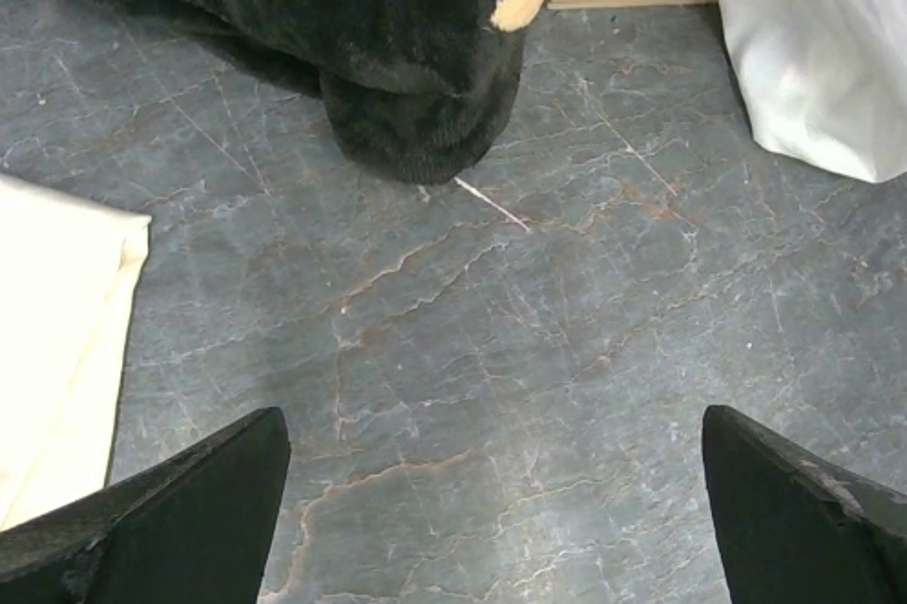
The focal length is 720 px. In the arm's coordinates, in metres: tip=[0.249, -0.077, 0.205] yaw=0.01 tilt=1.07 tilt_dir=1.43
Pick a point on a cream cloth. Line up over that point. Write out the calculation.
Cream cloth: at (22, 270)
Where the gripper would land: (382, 433)
Gap right in the picture: about -0.152 m
Gap up in the picture: about 0.067 m
Picture right, in the arm's axes = (cos(yaw), sin(yaw)) = (cos(0.01), sin(0.01)) = (1.000, 0.010)
Picture up, in the arm's axes = (-sin(yaw), cos(yaw)) = (-0.010, 1.000)
Move = gap right * picture right + gap up * picture up = -0.152 * (1.000, 0.010) + 0.067 * (-0.010, 1.000) = (-0.153, 0.065) m
New position = tip + move = (0.249, -0.077) + (-0.153, 0.065) = (0.096, -0.012) m
Distance to move = sqrt((-0.153)^2 + 0.065^2) = 0.166 m
Lined up to begin with (within 0.02 m)? 0.166 >= 0.02, so no
